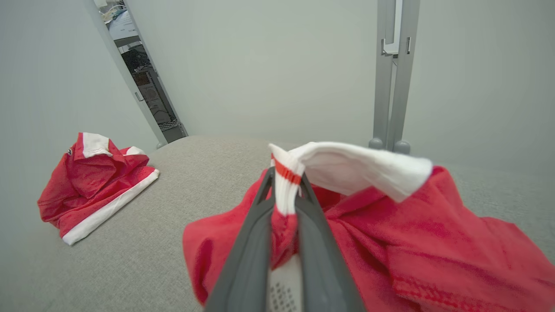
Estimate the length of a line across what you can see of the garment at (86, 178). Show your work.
Real size: about 12.4 cm
Edges: (65, 153), (115, 212)
Size in the image = sqrt((115 - 65)^2 + (212 - 153)^2) = 77 px
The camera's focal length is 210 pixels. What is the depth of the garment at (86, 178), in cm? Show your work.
Depth = focal length * real size / size in the image = 210 * 12.4 / 77 = 33.8 cm
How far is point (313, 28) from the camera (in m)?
0.55
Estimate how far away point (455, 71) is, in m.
0.45
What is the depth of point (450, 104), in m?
0.48
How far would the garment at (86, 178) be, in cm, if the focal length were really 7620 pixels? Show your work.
Depth = focal length * real size / size in the image = 7620 * 12.4 / 77 = 1227.1 cm
